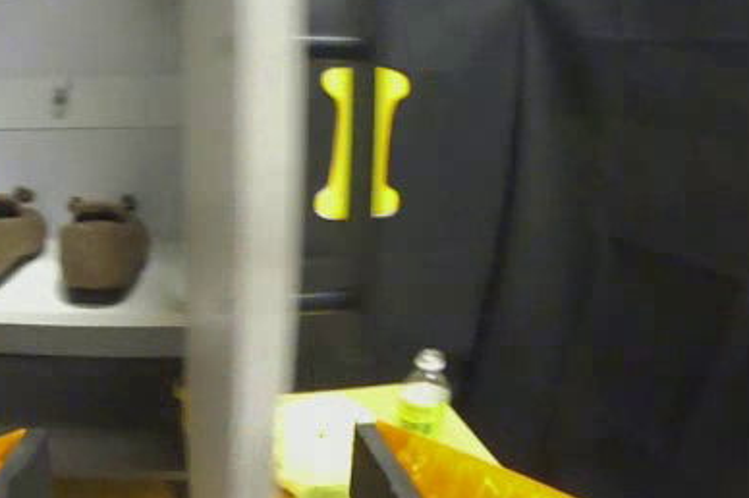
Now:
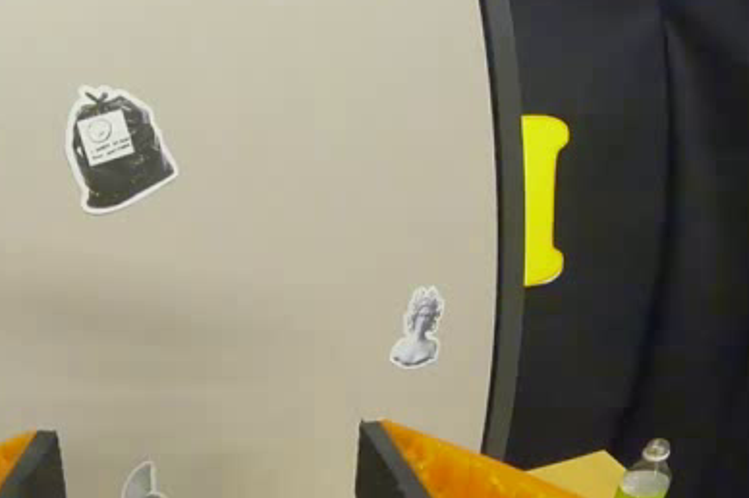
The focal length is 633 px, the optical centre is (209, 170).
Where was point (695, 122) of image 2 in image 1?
[540, 87]
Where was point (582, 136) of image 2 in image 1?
[423, 90]
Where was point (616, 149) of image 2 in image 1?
[461, 106]
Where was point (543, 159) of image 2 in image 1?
[386, 107]
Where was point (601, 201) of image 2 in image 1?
[442, 151]
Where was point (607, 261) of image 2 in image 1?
[449, 207]
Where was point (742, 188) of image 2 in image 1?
[578, 148]
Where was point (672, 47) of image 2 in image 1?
[526, 19]
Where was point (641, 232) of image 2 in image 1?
[481, 184]
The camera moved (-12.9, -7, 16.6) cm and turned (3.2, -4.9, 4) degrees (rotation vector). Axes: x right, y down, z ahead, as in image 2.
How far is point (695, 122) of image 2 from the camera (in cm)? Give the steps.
Match in image 1: (540, 87)
Lens distortion: too large to triangulate
Depth ≈ 82.4 cm
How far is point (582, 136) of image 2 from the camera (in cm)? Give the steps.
Match in image 1: (423, 90)
Lens distortion: too large to triangulate
Depth ≈ 87.6 cm
